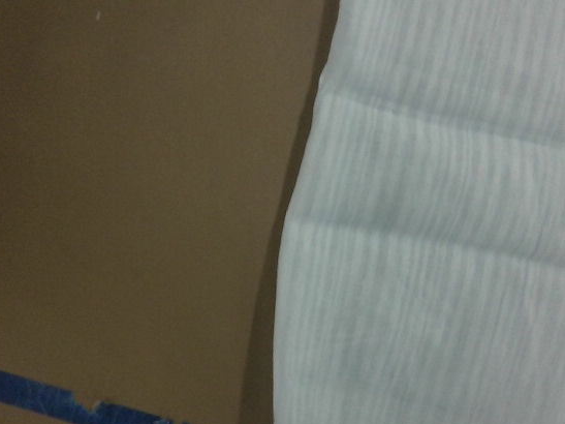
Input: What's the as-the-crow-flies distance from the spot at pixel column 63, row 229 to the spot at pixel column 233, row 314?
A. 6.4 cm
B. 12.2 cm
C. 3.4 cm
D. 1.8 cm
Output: A
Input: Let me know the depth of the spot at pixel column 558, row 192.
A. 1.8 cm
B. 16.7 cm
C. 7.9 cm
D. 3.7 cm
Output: B
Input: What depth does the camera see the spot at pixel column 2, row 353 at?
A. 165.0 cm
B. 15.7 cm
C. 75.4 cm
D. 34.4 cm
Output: B
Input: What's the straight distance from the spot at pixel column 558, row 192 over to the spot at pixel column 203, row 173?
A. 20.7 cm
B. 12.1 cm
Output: B
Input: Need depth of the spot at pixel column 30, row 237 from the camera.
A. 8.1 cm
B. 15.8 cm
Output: B
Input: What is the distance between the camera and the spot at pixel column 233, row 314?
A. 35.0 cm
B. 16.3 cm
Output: B
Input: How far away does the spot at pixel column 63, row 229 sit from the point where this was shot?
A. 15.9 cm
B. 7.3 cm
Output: A
